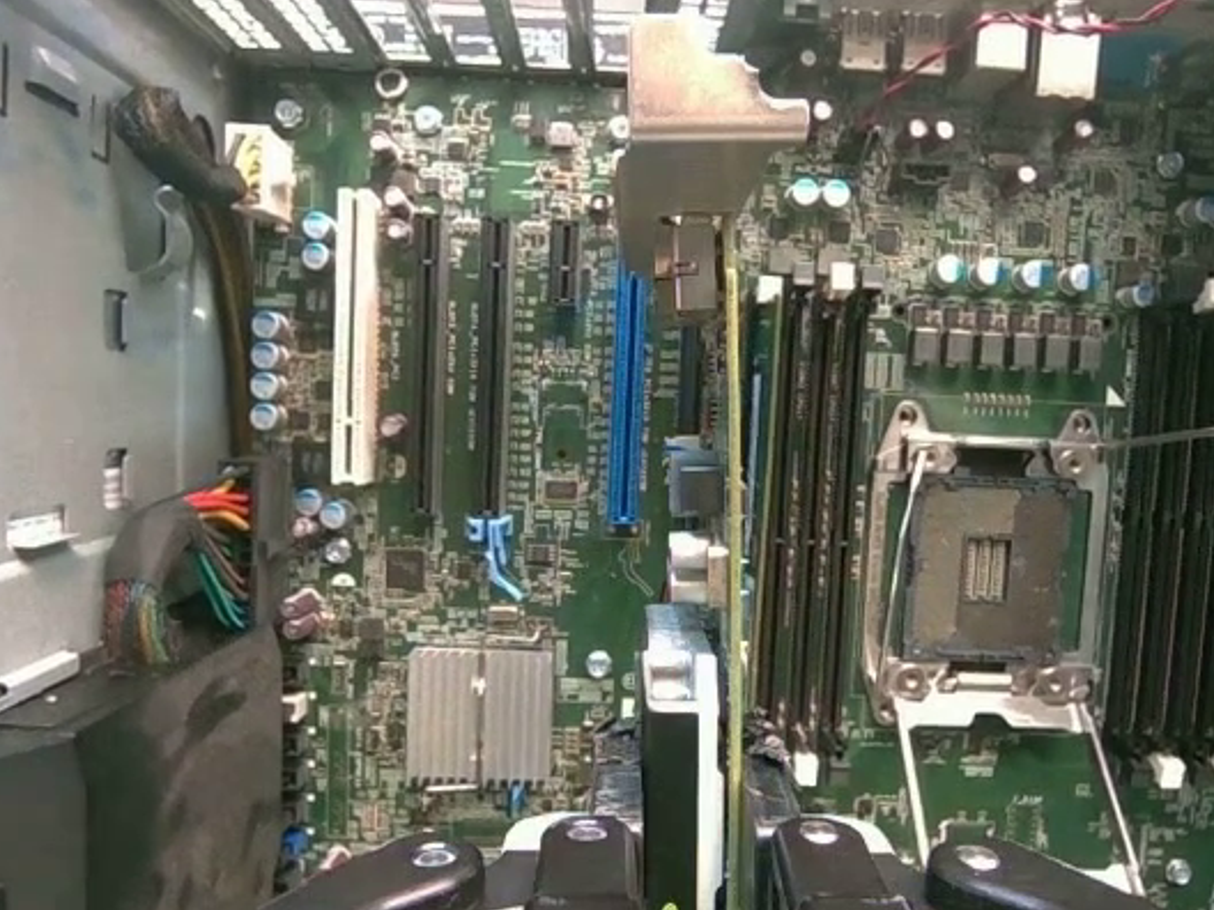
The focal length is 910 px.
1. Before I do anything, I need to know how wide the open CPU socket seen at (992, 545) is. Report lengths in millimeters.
approx. 78 mm
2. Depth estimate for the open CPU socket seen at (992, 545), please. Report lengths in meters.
approx. 0.285 m
